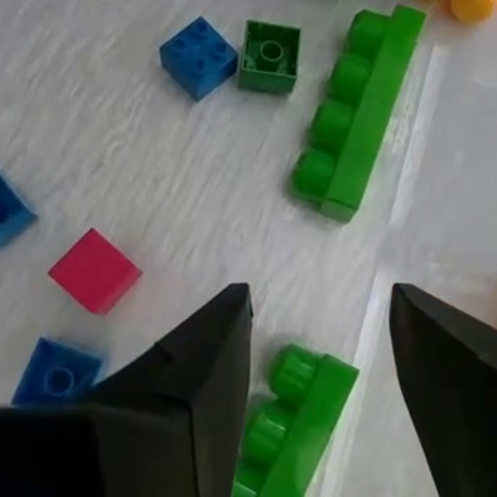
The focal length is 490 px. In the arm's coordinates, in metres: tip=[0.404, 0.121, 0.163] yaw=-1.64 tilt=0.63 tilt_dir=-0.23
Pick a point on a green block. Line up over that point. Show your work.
Green block: at (351, 122)
Where the gripper would land: (255, 339)
Error right in the picture ≈ 0.050 m
Error up in the picture ≈ 0.117 m
Picture right, in the arm's axes = (cos(yaw), sin(yaw)) = (cos(-1.64), sin(-1.64)) = (-0.069, -0.998)
Picture up, in the arm's axes = (-sin(yaw), cos(yaw)) = (0.998, -0.069)
Move = error right · picture right + error up · picture up = 0.050 · (-0.069, -0.998) + 0.117 · (0.998, -0.069) = (0.113, -0.058) m
Goal = tip + move = (0.404, 0.121) + (0.113, -0.058) = (0.517, 0.063) m
Distance to move = √(0.113² + (-0.058)²) = 0.127 m
Lined up already (within 0.02 m)? 0.127 ≥ 0.02, so no
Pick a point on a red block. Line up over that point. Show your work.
Red block: at (95, 271)
Where the gripper would land: (255, 339)
Error right in the picture ≈ -0.079 m
Error up in the picture ≈ 0.030 m
Picture right, in the arm's axes = (cos(yaw), sin(yaw)) = (cos(-1.64), sin(-1.64)) = (-0.069, -0.998)
Picture up, in the arm's axes = (-sin(yaw), cos(yaw)) = (0.998, -0.069)
Move = error right · picture right + error up · picture up = -0.079 · (-0.069, -0.998) + 0.030 · (0.998, -0.069) = (0.035, 0.077) m
Goal = tip + move = (0.404, 0.121) + (0.035, 0.077) = (0.439, 0.198) m
Distance to move = √(0.035² + 0.077²) = 0.085 m
Lined up already (within 0.02 m)? 0.085 ≥ 0.02, so no
